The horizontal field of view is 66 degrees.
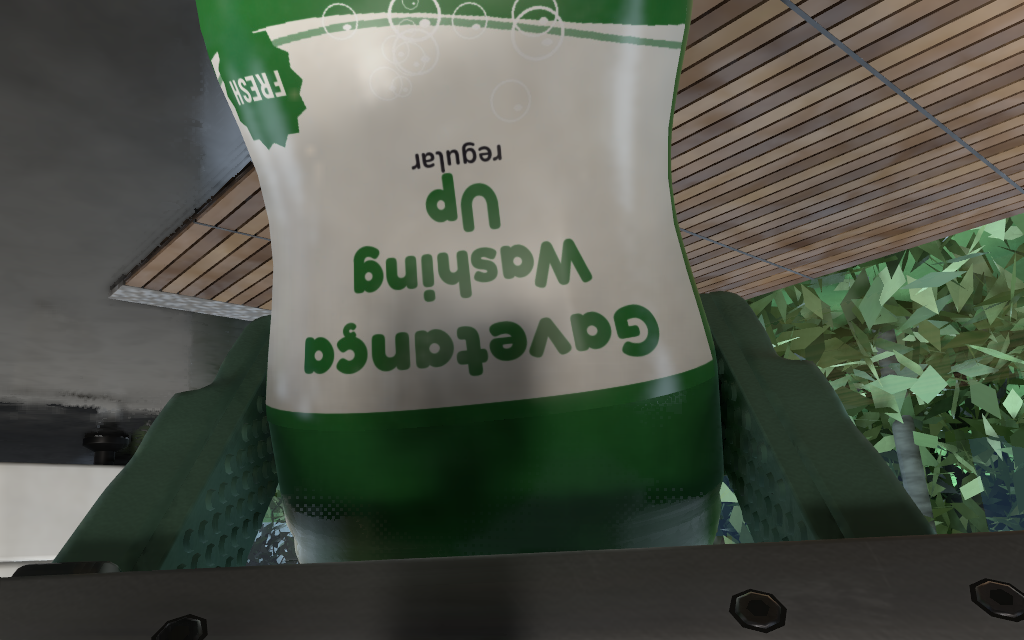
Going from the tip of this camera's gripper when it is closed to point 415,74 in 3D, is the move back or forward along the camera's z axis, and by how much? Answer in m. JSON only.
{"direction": "back", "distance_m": 0.055}

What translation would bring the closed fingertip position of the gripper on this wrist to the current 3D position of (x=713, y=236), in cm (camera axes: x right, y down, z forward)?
(9.1, -4.2, 18.3)

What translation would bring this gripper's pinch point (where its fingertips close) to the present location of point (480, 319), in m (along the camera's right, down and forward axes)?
(-0.002, -0.006, -0.048)

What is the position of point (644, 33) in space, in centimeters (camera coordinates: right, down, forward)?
(1.9, -4.1, 11.2)

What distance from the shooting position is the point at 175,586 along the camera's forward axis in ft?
0.245

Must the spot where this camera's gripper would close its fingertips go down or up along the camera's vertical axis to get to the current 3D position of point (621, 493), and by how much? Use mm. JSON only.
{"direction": "down", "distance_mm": 21}

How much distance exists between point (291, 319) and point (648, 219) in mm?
57

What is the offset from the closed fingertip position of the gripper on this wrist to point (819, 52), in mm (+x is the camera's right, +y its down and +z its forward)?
(89, -81, 58)

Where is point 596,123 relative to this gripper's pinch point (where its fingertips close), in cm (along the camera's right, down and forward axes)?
(1.5, -3.4, -5.1)

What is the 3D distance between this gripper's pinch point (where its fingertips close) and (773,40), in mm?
122

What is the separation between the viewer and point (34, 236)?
1.028ft

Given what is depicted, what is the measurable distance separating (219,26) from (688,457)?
0.095 meters

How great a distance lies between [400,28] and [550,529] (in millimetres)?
75

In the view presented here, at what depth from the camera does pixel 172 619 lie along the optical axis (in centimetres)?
7.1

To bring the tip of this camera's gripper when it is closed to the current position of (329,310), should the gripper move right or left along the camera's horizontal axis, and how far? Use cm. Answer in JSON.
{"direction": "left", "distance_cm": 2.4}

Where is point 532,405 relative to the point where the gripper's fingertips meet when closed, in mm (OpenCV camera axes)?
(6, 7, -48)

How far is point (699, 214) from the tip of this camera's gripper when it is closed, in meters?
0.186

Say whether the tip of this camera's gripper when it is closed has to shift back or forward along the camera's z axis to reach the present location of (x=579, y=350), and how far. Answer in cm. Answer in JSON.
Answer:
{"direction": "back", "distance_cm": 4.8}

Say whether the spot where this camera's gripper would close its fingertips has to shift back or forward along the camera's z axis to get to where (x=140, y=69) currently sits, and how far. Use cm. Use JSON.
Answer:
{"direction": "forward", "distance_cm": 5.2}

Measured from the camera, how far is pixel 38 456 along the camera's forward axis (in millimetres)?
827
